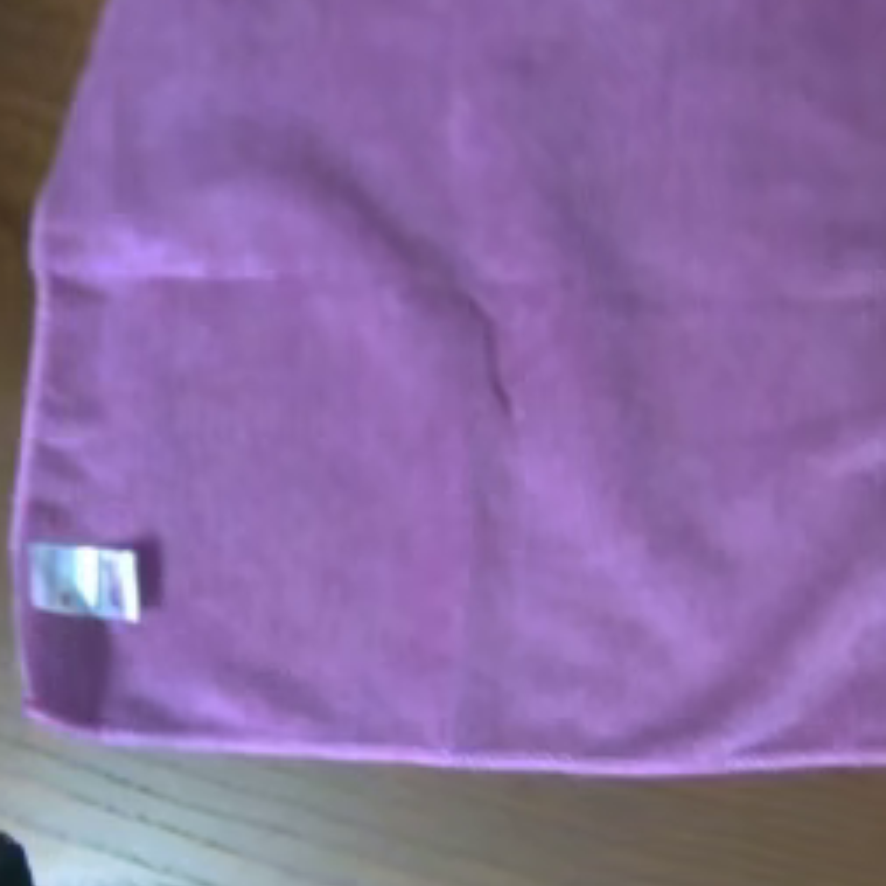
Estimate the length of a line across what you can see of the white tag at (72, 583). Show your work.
True size: about 3.4 cm
Endpoints: (29, 583), (138, 583)
Size in the image = 138 - 29 = 109 px
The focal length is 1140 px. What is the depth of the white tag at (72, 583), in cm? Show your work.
Depth = focal length * true size / size in the image = 1140 * 3.4 / 109 = 35.6 cm
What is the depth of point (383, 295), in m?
0.352
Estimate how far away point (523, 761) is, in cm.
33.8
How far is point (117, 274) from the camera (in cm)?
35.6
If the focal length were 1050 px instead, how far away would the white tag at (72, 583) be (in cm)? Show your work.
Depth = focal length * true size / size in the image = 1050 * 3.4 / 109 = 32.8 cm
